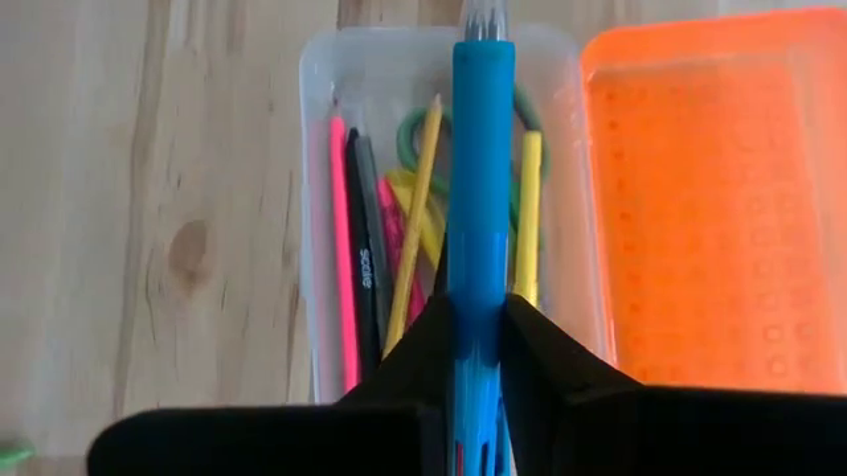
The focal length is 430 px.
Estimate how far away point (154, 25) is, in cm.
22.5
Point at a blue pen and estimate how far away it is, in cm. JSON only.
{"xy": [483, 52], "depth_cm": 8.7}
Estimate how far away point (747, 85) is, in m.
0.231
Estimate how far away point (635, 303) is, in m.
0.227
